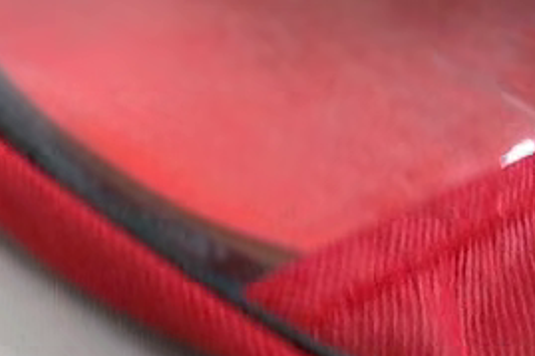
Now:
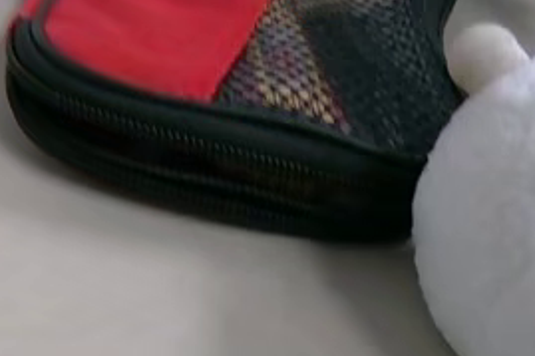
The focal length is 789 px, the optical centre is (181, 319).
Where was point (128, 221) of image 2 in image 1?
hidden
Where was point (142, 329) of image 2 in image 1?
hidden
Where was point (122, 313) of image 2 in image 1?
hidden
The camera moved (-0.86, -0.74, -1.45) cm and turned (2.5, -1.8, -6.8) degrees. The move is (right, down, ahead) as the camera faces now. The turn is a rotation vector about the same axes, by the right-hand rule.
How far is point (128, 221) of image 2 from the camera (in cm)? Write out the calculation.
Same point in image 1: hidden, so can't triangulate
Estimated depth ≈ 17.8 cm
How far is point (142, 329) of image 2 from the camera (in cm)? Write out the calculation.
Same point in image 1: hidden, so can't triangulate
Estimated depth ≈ 16.0 cm
